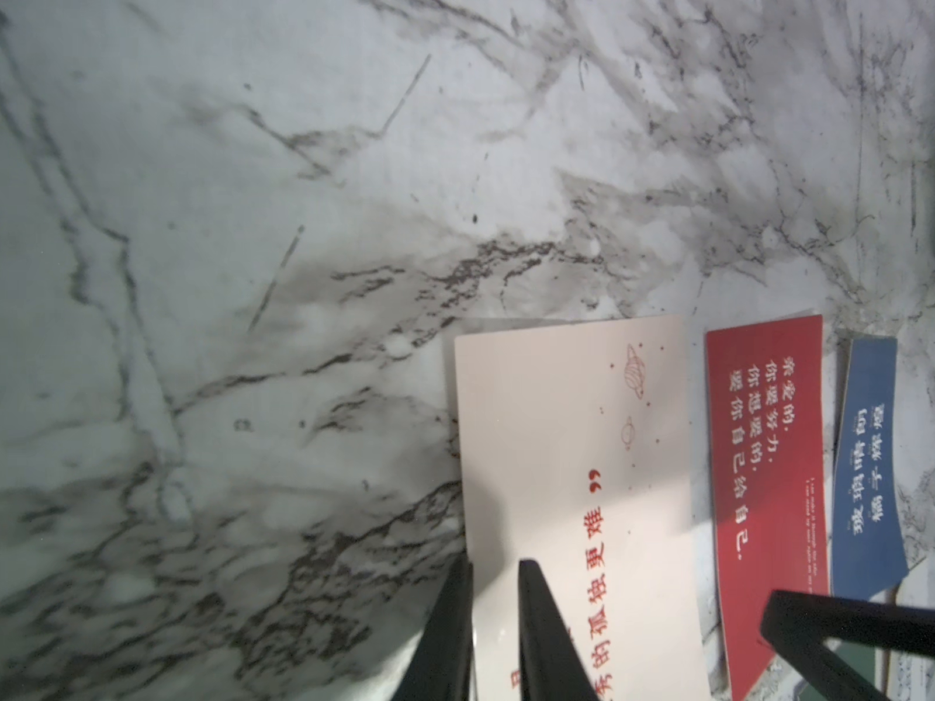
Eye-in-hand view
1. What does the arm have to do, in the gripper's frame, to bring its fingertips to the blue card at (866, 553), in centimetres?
Measured from the fingertips in the gripper frame, the blue card at (866, 553) lies 20.8 centimetres to the right, 9.9 centimetres down and 8.4 centimetres forward.
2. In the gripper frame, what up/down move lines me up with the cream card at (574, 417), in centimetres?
The up/down offset of the cream card at (574, 417) from the tool axis, in the gripper frame, is 2.7 centimetres up.
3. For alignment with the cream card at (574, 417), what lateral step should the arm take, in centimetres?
2.3 centimetres to the right to line up with the cream card at (574, 417).
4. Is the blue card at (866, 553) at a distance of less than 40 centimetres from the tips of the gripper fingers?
yep
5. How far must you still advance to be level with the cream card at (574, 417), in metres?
0.024 metres along the approach axis.
